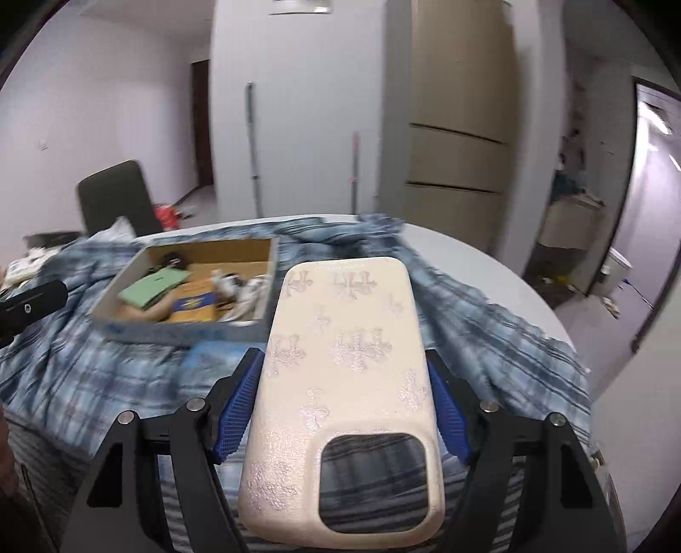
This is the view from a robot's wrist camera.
Prompt: How do point (x=393, y=309) and point (x=169, y=174) compare, which is closer to the camera?
Response: point (x=393, y=309)

Prompt: camera to point (x=355, y=68) distance pls
I need it in centimeters.
Response: 104.8

Prompt: Let me know whether point (x=386, y=182) is farther from the camera than 230cm.
Response: no

Prompt: What depth does the camera see point (x=318, y=344) at (centimeters)?
Response: 11.1

Prompt: distance camera point (x=222, y=164)
I need it in centimeters.
Response: 126.2

Prompt: Point (x=386, y=182) from point (x=222, y=164), distance (centimeters)?
Response: 91.5

